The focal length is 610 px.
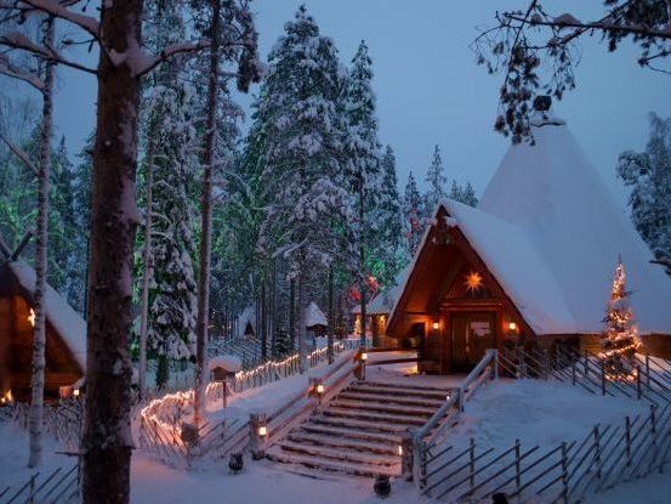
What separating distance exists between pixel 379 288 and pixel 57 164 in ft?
94.9

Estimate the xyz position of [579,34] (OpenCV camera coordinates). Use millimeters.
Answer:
(2805, -2499, 7109)

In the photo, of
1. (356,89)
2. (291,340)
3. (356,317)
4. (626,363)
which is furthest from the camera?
(356,317)

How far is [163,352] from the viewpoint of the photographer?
27019mm

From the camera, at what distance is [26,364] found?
23.0 metres

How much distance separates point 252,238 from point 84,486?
32.3 metres

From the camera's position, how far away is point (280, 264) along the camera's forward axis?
3977 cm

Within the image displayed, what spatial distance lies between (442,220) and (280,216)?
34.6 feet

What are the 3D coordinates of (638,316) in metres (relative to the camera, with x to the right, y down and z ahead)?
(10.11, 2.14, 20.64)

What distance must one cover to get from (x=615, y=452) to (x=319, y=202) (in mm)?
16045

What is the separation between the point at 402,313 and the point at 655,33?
16.4 meters

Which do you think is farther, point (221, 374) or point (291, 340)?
point (291, 340)

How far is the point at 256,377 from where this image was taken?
2593cm

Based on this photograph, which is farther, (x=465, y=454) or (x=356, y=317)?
(x=356, y=317)

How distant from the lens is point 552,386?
17143 mm

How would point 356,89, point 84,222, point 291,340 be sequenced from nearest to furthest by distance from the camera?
point 356,89, point 291,340, point 84,222

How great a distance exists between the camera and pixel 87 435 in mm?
4502

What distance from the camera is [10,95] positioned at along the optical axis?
15.1 m

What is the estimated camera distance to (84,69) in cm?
473

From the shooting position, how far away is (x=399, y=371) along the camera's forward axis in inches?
975

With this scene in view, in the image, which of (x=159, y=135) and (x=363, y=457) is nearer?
(x=363, y=457)

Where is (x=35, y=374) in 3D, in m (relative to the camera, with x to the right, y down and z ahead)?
(-7.36, 3.01, 14.87)

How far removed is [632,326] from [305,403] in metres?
10.3
